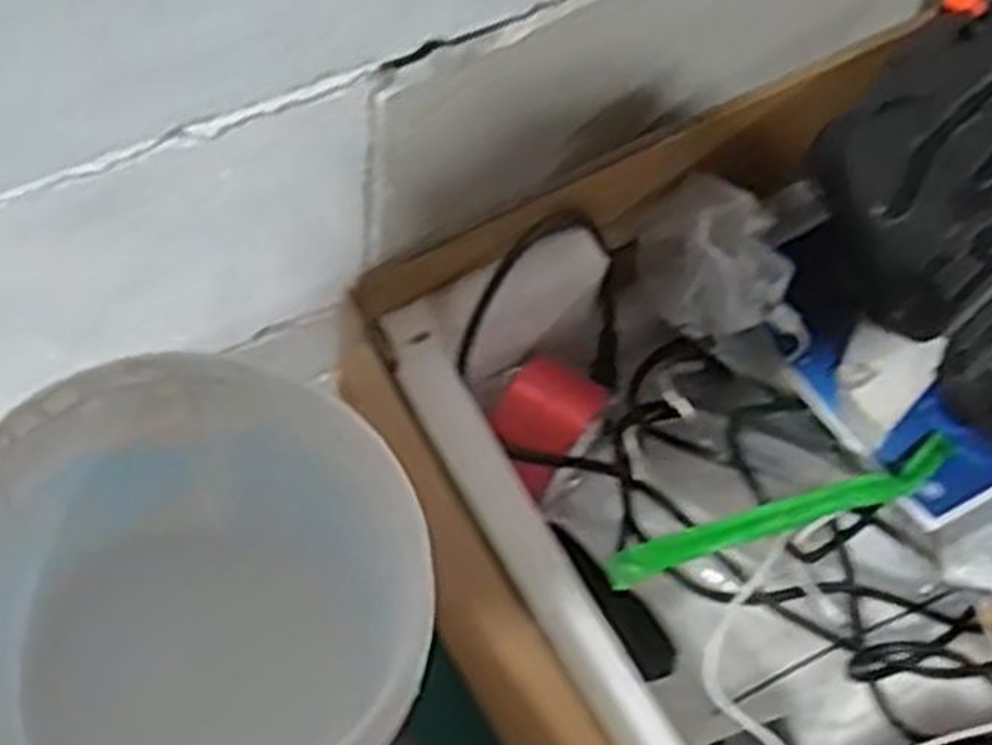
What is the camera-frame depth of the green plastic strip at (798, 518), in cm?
56.2
